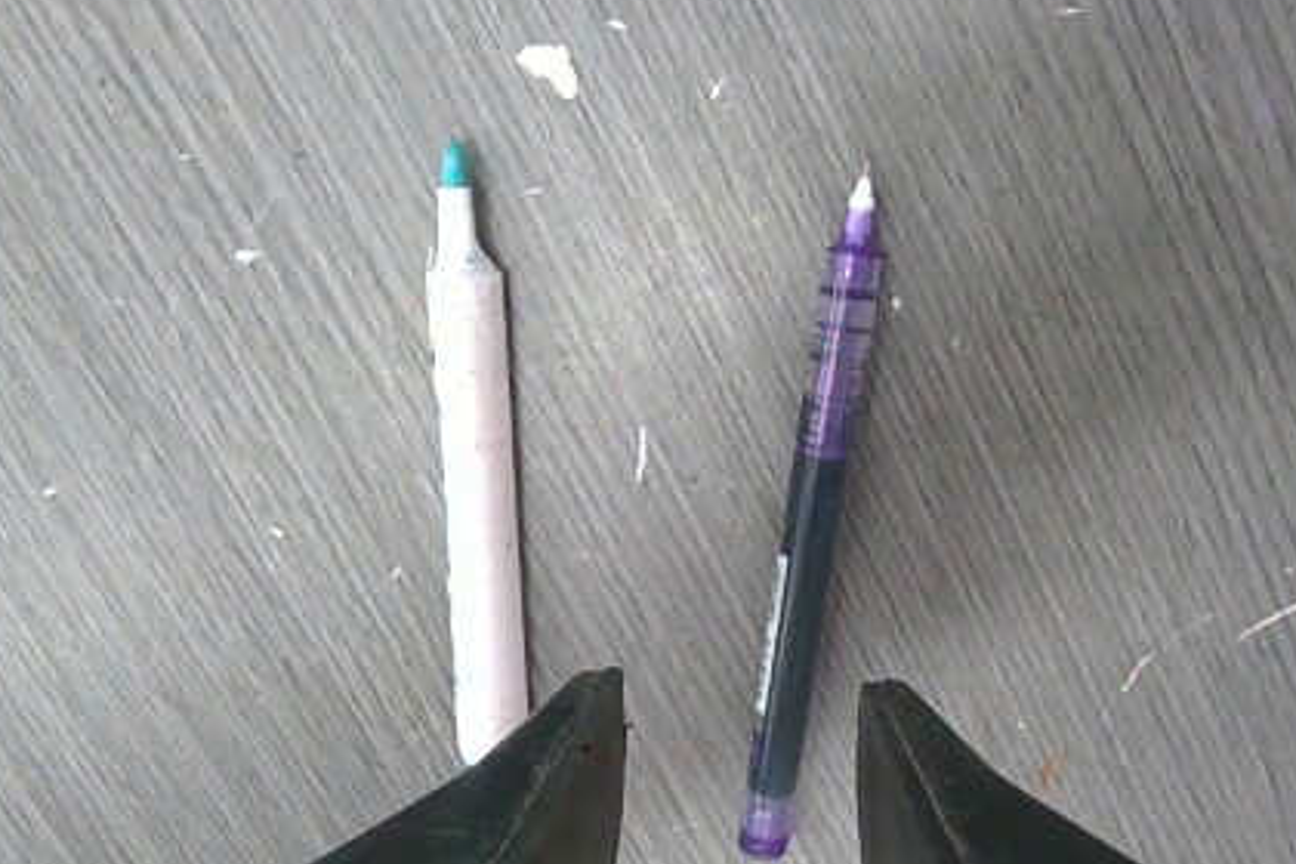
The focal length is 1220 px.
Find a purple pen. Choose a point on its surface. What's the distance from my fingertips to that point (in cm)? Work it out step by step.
Where the fingertips would meet: at (737, 702), depth ≈ 14.9 cm
Purple pen: at (850, 294), depth ≈ 19.5 cm
Forward = object depth - fingertip depth = 19.5 - 14.9 = 4.6 cm
Right of the fingertips ≈ 1.7 cm
Down from the fingertips ≈ -6.0 cm
Total distance = √(forward² + right² + down²) = √(4.6² + 1.7² + (-6.0)²) = 7.7 cm
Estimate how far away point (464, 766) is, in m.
0.232
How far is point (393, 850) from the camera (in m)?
0.090
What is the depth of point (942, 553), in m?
0.212
